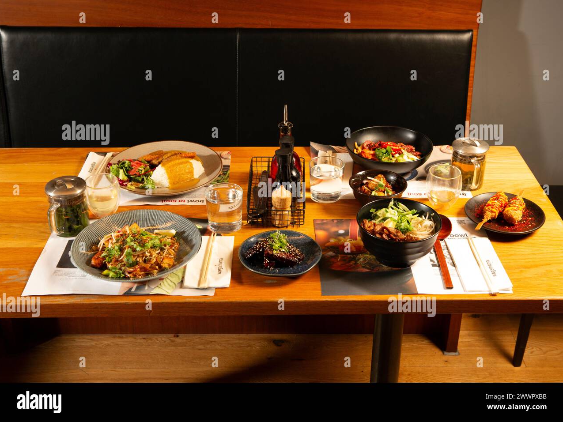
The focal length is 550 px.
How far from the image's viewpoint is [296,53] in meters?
2.30

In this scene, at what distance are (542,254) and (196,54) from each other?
1.56 m

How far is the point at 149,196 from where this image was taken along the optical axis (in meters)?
1.67

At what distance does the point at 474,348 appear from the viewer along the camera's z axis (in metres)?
2.22

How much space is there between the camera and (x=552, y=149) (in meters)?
3.13

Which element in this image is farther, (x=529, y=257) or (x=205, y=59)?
(x=205, y=59)

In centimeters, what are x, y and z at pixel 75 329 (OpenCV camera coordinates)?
(-86, 49, 228)

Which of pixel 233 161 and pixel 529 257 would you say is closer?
pixel 529 257

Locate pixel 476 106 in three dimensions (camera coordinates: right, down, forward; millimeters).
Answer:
(1062, -568, 2992)

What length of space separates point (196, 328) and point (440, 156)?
1198mm

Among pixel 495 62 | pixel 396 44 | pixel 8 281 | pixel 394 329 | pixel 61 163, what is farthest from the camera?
pixel 495 62

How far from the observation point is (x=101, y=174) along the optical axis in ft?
5.38

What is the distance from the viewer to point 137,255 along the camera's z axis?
52.6 inches

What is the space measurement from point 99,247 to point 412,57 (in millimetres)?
1565

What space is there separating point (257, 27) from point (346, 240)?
4.31 feet

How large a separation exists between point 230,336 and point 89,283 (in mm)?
1100

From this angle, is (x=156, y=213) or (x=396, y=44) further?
(x=396, y=44)

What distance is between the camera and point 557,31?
2.82 metres

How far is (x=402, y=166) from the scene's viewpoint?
1.69 m

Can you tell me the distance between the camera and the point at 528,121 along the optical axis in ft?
9.99

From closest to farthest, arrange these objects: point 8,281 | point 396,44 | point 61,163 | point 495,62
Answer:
point 8,281 < point 61,163 < point 396,44 < point 495,62

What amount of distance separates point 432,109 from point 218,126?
935 millimetres

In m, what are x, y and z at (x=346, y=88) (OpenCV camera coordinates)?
(0.28, -0.53, 2.36)
